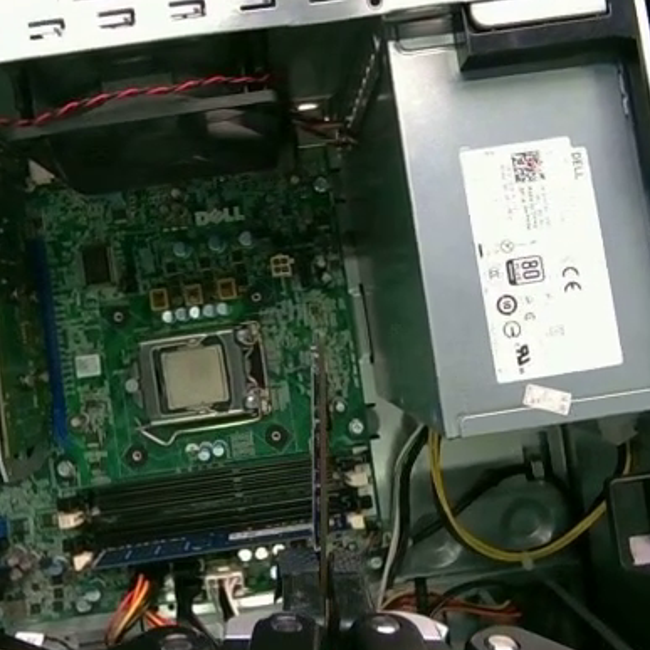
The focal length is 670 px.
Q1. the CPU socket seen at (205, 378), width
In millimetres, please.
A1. Maybe 66 mm.

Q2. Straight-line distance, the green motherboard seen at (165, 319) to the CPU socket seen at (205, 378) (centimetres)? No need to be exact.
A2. It comes to 4 cm.

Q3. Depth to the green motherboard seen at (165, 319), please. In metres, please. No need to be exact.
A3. The camera is 0.36 m from the green motherboard seen at (165, 319).

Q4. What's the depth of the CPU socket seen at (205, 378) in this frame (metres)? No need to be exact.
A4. The depth is 0.35 m.

